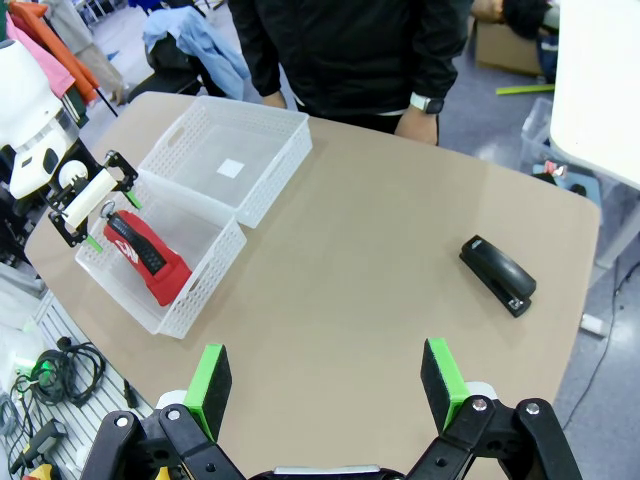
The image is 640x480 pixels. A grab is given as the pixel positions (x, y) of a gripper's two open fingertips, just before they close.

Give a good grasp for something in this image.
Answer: [[482, 291], [514, 256]]

